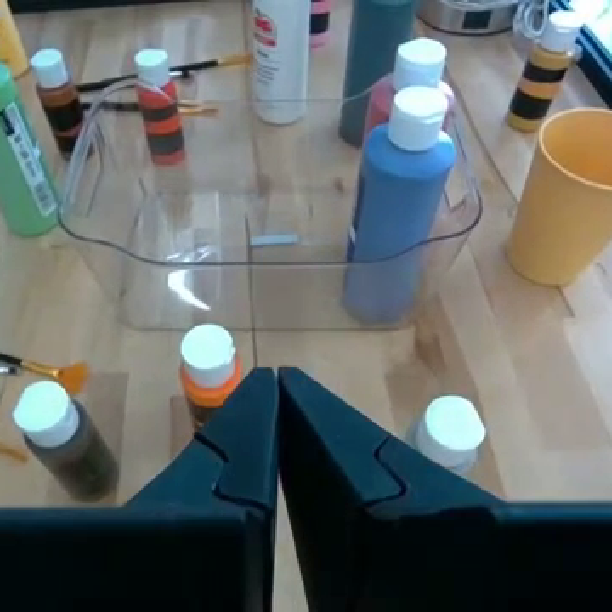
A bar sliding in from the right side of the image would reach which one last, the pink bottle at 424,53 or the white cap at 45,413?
the white cap
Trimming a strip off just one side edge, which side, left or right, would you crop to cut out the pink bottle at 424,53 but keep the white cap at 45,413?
right
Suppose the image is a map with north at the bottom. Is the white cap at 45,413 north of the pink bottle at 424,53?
yes
